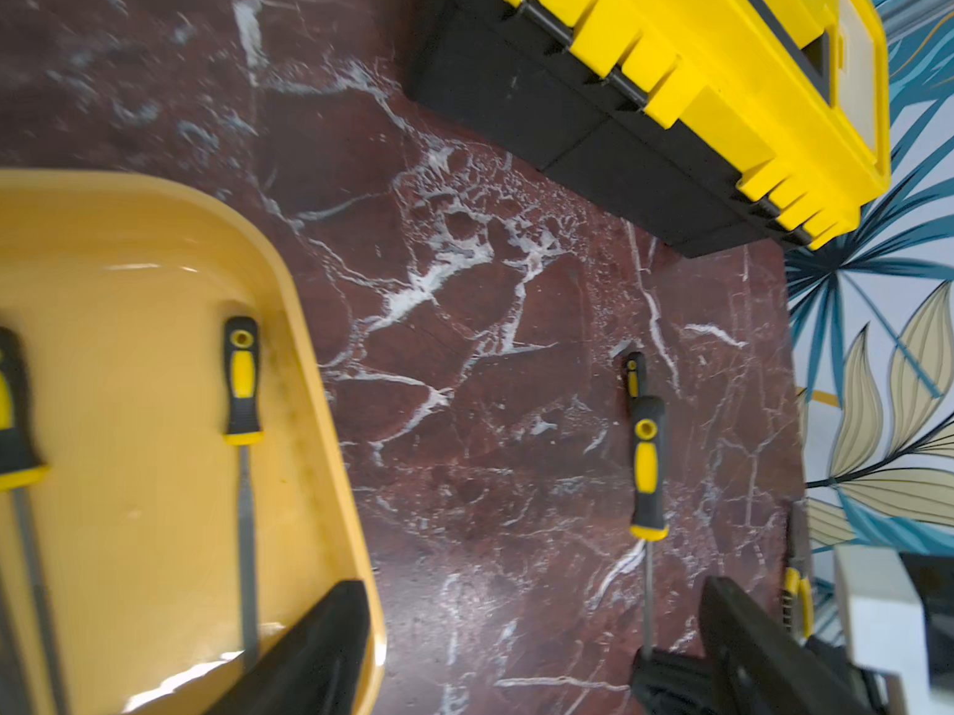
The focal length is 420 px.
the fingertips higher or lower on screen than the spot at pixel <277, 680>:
Higher
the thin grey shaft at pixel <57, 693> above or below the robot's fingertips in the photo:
Below
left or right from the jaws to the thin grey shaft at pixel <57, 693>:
Left
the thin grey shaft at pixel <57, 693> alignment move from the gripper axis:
Left: 20.3 cm and down: 11.0 cm
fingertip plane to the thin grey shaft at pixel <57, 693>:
3.6 cm
